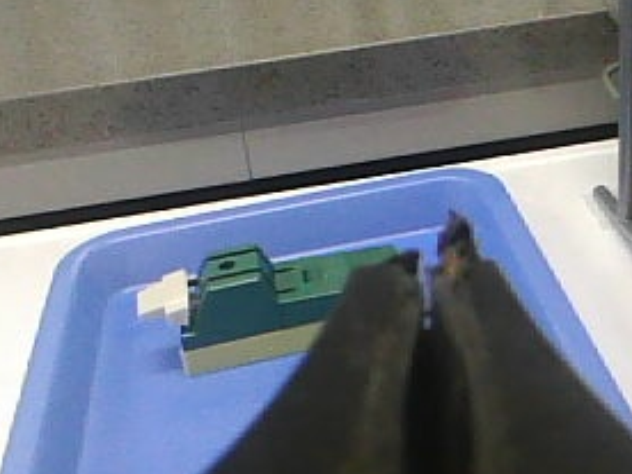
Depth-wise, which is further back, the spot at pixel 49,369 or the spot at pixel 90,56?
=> the spot at pixel 90,56
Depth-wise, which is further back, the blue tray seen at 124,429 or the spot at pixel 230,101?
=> the spot at pixel 230,101
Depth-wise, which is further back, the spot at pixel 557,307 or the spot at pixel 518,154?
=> the spot at pixel 518,154
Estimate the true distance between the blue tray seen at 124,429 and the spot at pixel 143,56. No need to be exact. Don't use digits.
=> thirty centimetres
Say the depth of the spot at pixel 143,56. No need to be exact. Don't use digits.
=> seventy-seven centimetres
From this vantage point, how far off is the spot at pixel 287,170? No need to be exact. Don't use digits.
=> seventy-seven centimetres
